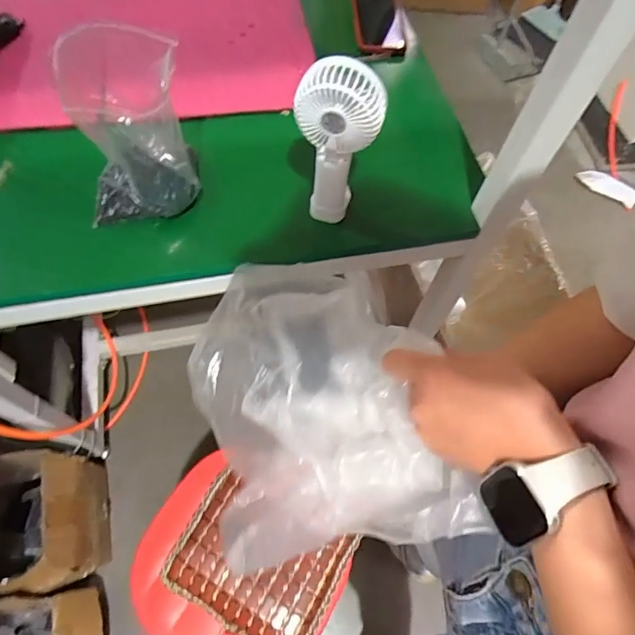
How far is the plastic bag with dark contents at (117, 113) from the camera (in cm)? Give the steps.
Endpoints: (109, 23), (141, 218)
Physical span ≈ 21.2 cm
Apparent span = √((141 - 109)² + (218 - 23)²) = 198 px
Focal length ≈ 460 px
Depth = focal length · physical span / apparent span = 460 · 21.2 / 198 = 49.3 cm
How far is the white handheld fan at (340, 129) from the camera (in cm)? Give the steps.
Endpoints: (373, 70), (311, 217)
Physical span ≈ 17.5 cm
Apparent span = √((373 - 311)² + (217 - 70)²) = 160 px
Depth = focal length · physical span / apparent span = 460 · 17.5 / 160 = 50.3 cm
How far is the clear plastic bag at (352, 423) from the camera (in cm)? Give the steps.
Endpoints: (242, 265), (300, 555)
Physical span ≈ 22.6 cm
Apparent span = √((300 - 242)² + (555 - 265)²) = 296 px
Depth = focal length · physical span / apparent span = 460 · 22.6 / 296 = 35.1 cm
